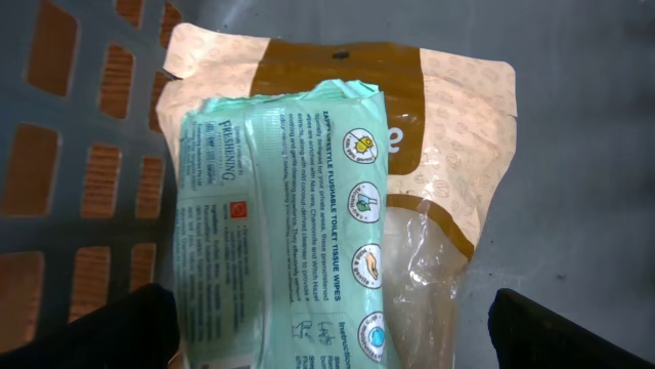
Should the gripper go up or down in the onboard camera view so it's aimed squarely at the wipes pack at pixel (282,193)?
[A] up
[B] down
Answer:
[A] up
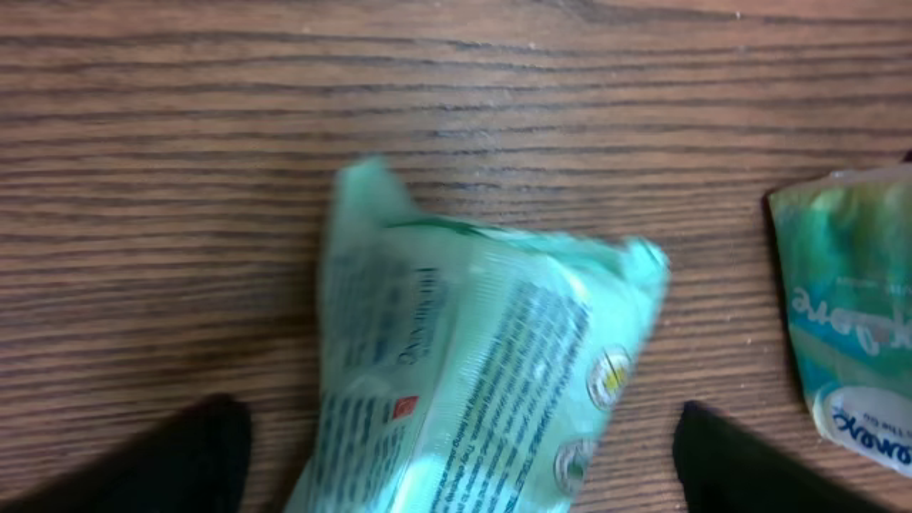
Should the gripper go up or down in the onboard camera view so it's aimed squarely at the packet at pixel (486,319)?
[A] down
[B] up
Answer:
[B] up
